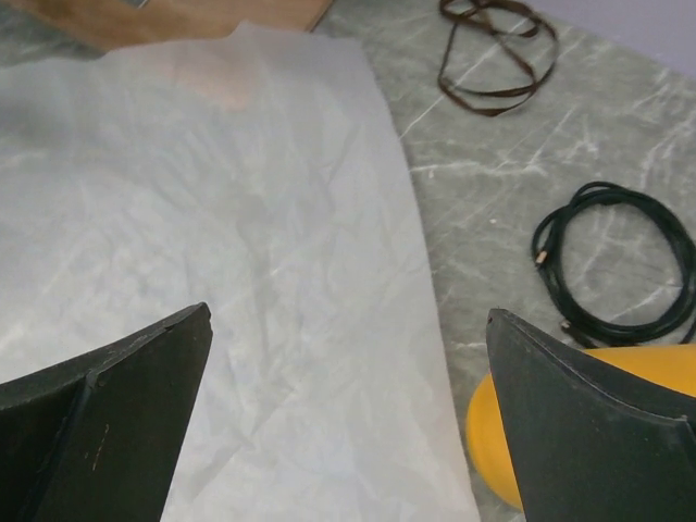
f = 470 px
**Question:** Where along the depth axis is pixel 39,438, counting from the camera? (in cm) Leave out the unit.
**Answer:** 7.4

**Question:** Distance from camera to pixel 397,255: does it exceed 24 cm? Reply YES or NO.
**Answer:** YES

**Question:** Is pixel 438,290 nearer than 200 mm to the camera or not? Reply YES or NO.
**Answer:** NO

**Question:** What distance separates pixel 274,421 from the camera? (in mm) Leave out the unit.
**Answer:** 401

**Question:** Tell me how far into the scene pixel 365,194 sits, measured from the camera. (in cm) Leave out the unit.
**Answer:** 46.4

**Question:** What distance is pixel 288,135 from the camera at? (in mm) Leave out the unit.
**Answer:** 480

